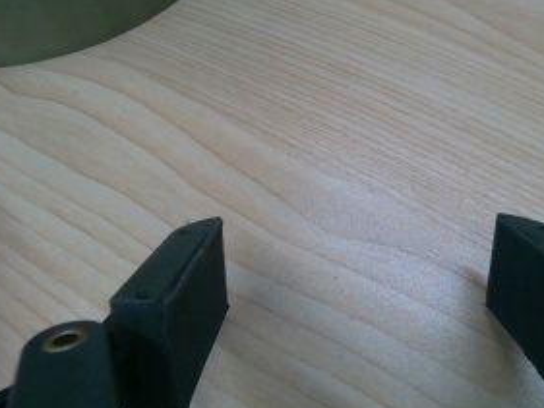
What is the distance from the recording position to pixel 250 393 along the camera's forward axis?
0.318 feet

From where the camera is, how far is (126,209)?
131 millimetres

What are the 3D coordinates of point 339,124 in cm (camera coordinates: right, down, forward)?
(2.2, -2.6, 13.6)

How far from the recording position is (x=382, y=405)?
9.1cm

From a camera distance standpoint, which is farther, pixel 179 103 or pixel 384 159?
pixel 179 103

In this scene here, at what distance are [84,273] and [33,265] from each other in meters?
0.016

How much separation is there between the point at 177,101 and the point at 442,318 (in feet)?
0.367

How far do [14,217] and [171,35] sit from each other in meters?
0.088

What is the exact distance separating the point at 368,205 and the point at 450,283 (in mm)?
31

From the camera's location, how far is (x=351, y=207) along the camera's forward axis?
11.9cm

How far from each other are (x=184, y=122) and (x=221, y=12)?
0.198 feet

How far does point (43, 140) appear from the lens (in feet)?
0.498

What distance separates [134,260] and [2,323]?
0.117 ft

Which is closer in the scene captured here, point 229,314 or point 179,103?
point 229,314

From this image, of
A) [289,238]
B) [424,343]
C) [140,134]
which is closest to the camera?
[424,343]

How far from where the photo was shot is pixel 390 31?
156 millimetres

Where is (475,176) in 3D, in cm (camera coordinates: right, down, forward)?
(6.0, -0.8, 11.8)

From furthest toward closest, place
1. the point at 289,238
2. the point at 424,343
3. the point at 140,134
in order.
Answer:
the point at 140,134
the point at 289,238
the point at 424,343

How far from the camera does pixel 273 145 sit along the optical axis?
5.32 inches

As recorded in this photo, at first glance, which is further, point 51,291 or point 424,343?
point 51,291

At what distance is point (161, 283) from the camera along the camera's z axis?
68 millimetres

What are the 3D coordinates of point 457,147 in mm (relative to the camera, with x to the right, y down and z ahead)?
(57, -17, 124)

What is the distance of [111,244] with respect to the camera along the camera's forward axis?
0.409ft
